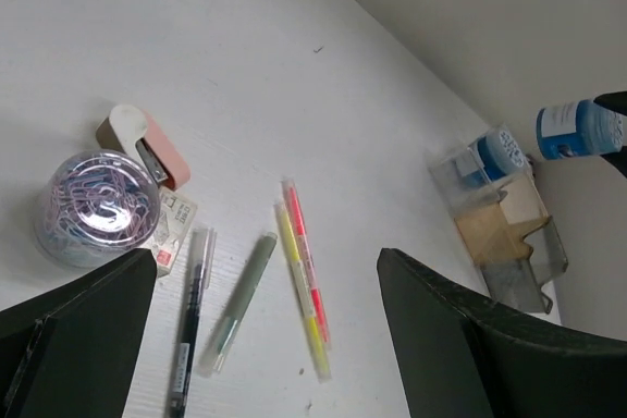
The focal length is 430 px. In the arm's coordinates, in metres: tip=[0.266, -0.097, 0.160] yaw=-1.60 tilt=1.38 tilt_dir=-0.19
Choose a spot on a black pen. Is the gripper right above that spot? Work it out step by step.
Black pen: pixel (203, 237)
Going straight down, the gripper lands at: (113, 320)
Gap right in the image ≈ 0.054 m
Gap up in the image ≈ 0.065 m
Image right, in the arm's axes = (cos(yaw), sin(yaw)) = (cos(-1.60), sin(-1.60)) = (-0.029, -1.000)
Image up, in the arm's axes = (-sin(yaw), cos(yaw)) = (1.000, -0.029)
Move = gap right × image right + gap up × image up = 0.054 × (-0.029, -1.000) + 0.065 × (1.000, -0.029) = (0.063, -0.056) m
Goal = tip + move = (0.266, -0.097) + (0.063, -0.056) = (0.329, -0.153) m
Length of the move = √(0.063² + (-0.056)²) = 0.084 m
Lined up (within 0.02 m)? 0.084 ≥ 0.02, so no
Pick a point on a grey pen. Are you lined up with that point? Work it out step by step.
Grey pen: pixel (226, 329)
Going straight down, the gripper lands at: (113, 320)
Gap right in the image ≈ 0.078 m
Gap up in the image ≈ 0.002 m
Image right, in the arm's axes = (cos(yaw), sin(yaw)) = (cos(-1.60), sin(-1.60)) = (-0.029, -1.000)
Image up, in the arm's axes = (-sin(yaw), cos(yaw)) = (1.000, -0.029)
Move = gap right × image right + gap up × image up = 0.078 × (-0.029, -1.000) + 0.002 × (1.000, -0.029) = (0.000, -0.078) m
Goal = tip + move = (0.266, -0.097) + (0.000, -0.078) = (0.266, -0.175) m
Length of the move = √(0.000² + (-0.078)²) = 0.078 m
Lined up (within 0.02 m)? 0.078 ≥ 0.02, so no
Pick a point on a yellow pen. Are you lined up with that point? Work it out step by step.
Yellow pen: pixel (318, 352)
Going straight down, the gripper lands at: (113, 320)
Gap right in the image ≈ 0.168 m
Gap up in the image ≈ -0.007 m
Image right, in the arm's axes = (cos(yaw), sin(yaw)) = (cos(-1.60), sin(-1.60)) = (-0.029, -1.000)
Image up, in the arm's axes = (-sin(yaw), cos(yaw)) = (1.000, -0.029)
Move = gap right × image right + gap up × image up = 0.168 × (-0.029, -1.000) + (-0.007) × (1.000, -0.029) = (-0.012, -0.168) m
Goal = tip + move = (0.266, -0.097) + (-0.012, -0.168) = (0.254, -0.265) m
Length of the move = √((-0.012)² + (-0.168)²) = 0.168 m
Lined up (within 0.02 m)? 0.168 ≥ 0.02, so no
